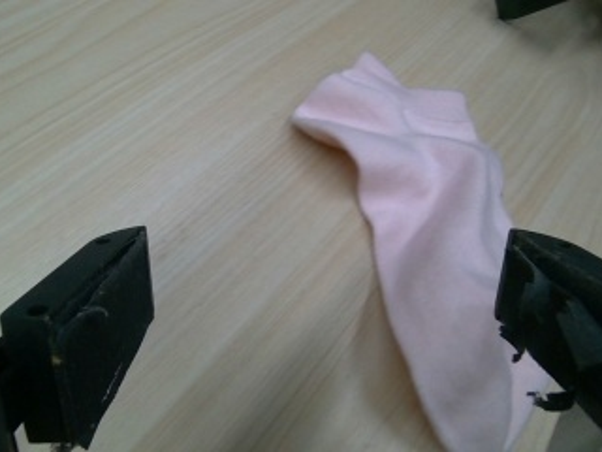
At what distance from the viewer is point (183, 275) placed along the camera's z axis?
147mm

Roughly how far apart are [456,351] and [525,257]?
65 millimetres

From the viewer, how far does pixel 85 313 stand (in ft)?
0.215

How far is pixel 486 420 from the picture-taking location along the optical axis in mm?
141

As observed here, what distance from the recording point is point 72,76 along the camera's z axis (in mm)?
178

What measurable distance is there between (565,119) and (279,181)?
17.3 cm

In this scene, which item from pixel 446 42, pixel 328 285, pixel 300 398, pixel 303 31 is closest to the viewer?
pixel 300 398

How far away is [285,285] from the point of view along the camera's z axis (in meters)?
0.153

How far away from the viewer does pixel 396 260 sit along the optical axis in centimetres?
16.6

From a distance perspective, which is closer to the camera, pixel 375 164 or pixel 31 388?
pixel 31 388

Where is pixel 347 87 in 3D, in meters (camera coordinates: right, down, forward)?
(0.021, -0.064, 0.191)

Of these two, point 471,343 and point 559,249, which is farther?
point 471,343

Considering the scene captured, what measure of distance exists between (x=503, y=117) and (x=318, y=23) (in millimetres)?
113

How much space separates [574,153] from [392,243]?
12.9cm

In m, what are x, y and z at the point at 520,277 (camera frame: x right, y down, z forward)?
(0.046, 0.011, 0.088)

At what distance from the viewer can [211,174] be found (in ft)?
0.553

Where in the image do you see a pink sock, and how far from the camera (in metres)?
[429,236], 0.166 metres

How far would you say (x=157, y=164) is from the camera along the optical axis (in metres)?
0.166
